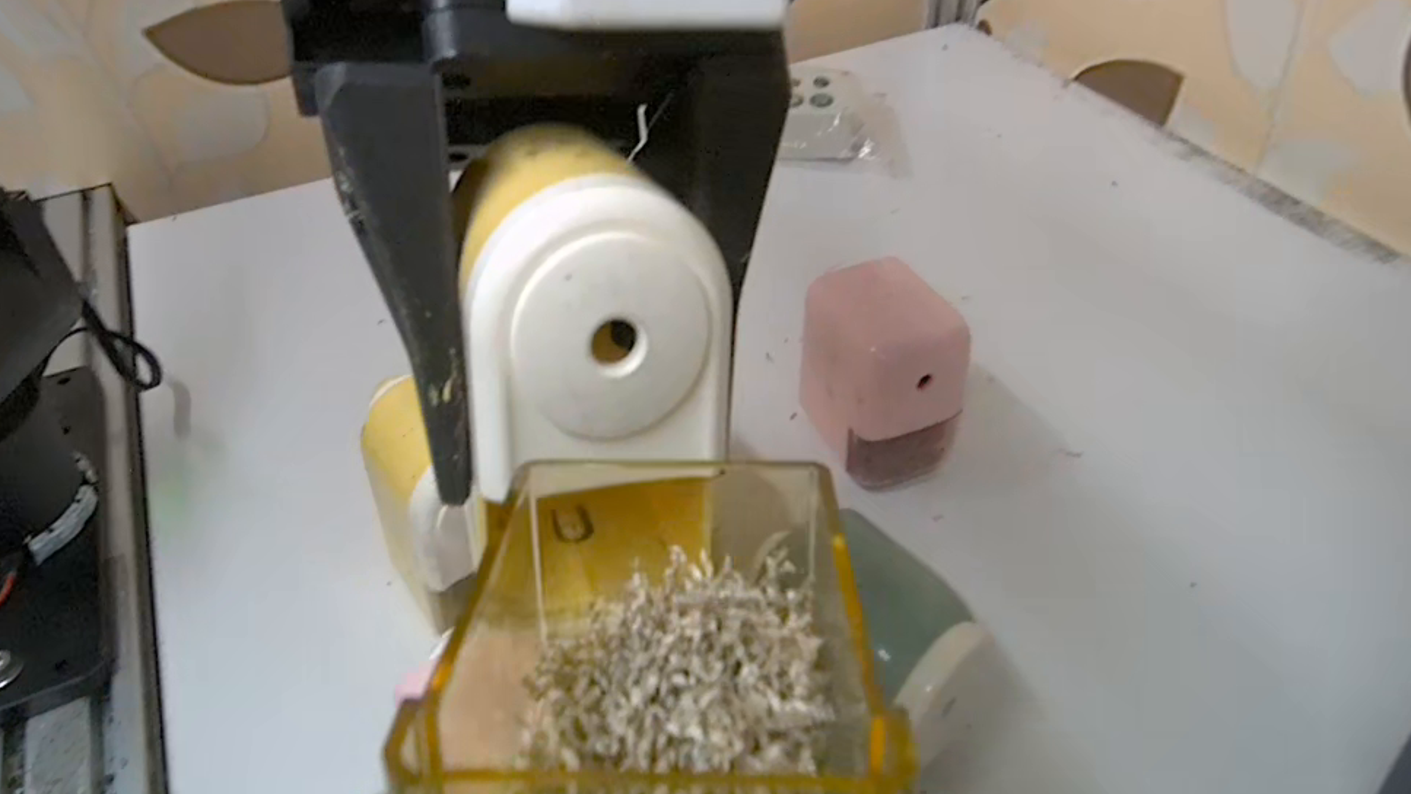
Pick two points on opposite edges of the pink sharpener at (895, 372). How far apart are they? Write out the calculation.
Physical span ≈ 7.4 cm
Edges: (801, 372), (966, 372)
Span in pixels = 966 − 801 = 165 px
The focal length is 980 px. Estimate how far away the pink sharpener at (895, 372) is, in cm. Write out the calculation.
Depth = focal length × physical span ÷ span in pixels = 980 × 7.4 ÷ 165 = 44.0 cm
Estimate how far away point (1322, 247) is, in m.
0.604
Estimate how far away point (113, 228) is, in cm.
64.5
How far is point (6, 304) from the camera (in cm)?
37.4
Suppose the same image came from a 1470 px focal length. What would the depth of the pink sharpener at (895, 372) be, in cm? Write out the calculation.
Depth = focal length × physical span ÷ span in pixels = 1470 × 7.4 ÷ 165 = 65.9 cm
